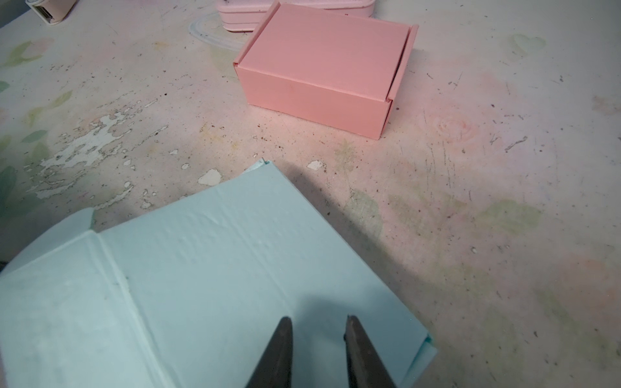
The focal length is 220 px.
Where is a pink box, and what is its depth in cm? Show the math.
Location: (320, 63)
Endpoints: (248, 40), (400, 83)
Apparent span = sqrt((400 - 248)^2 + (83 - 40)^2) = 158 px
Physical span ≈ 15.4 cm
Depth = focal length * physical span / apparent span = 220 * 15.4 / 158 = 21.4 cm
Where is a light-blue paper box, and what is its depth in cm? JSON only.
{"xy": [154, 302], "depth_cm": 9.6}
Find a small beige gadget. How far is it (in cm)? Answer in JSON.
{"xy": [52, 10], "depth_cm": 33.5}
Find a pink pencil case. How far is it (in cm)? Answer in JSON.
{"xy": [242, 14], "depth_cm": 27.9}
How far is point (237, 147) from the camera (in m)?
0.223
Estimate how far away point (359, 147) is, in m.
0.214
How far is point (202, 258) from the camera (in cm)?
11.1
